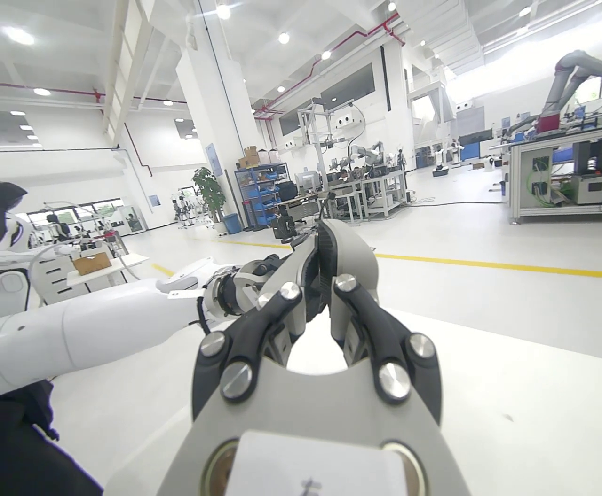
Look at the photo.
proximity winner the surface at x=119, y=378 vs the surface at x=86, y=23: The surface at x=119, y=378.
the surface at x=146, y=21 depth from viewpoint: 3.33 metres.
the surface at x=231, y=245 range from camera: 4.19 metres.
